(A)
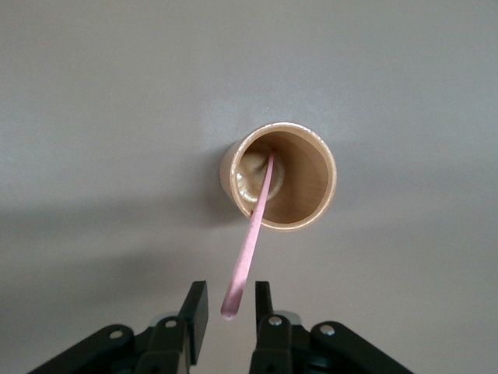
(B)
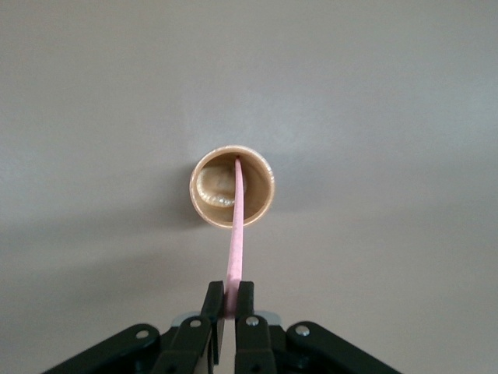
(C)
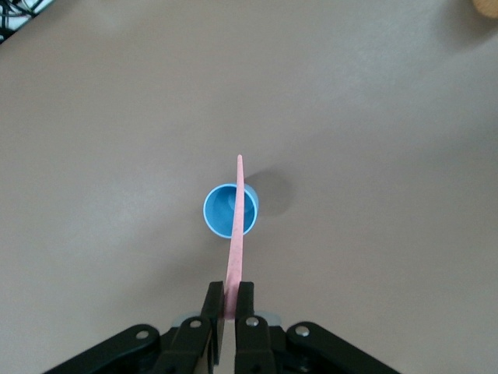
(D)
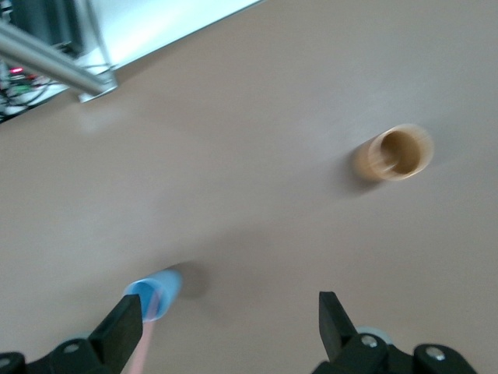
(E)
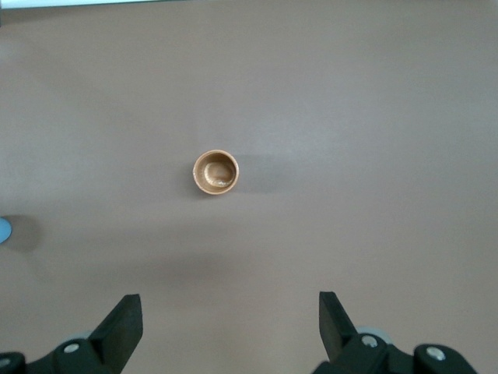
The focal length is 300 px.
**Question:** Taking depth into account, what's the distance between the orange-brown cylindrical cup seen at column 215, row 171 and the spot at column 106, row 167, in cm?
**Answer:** 24.1 centimetres

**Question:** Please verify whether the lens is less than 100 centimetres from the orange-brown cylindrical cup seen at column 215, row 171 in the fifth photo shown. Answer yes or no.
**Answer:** yes

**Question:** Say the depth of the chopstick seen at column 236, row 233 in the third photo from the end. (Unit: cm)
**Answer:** That's 19.9 centimetres.

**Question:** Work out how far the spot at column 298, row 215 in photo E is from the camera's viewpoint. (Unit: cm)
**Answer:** Maybe 66.7 centimetres.

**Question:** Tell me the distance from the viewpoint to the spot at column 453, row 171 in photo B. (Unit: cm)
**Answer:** About 46.1 centimetres from the camera.

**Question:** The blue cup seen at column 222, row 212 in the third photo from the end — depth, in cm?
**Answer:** Approximately 49.9 centimetres.

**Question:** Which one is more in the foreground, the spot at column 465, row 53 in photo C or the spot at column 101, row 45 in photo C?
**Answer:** The closer one is the spot at column 465, row 53 in photo C.

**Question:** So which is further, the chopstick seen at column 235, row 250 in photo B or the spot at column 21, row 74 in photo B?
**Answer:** the spot at column 21, row 74 in photo B

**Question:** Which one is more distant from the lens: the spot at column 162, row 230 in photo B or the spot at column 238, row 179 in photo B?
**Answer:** The spot at column 162, row 230 in photo B, I'd say.

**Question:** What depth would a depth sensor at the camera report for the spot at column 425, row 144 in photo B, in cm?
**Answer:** It's about 45.1 centimetres away.

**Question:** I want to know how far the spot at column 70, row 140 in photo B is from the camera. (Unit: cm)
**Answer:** I'd say 37.0 centimetres.

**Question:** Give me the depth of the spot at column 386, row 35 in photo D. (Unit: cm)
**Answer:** 56.4 centimetres, roughly.

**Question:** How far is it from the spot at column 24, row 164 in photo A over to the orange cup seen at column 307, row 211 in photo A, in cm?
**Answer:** It's about 28.3 centimetres.

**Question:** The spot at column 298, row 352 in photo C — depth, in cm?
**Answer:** It's roughly 10.4 centimetres from the lens.

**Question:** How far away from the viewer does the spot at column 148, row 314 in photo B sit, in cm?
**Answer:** Estimated at 39.8 centimetres.

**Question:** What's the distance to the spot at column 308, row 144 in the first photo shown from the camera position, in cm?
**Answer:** Roughly 22.9 centimetres.

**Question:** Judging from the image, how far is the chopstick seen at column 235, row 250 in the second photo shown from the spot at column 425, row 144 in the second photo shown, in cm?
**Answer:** It comes to 39.7 centimetres.

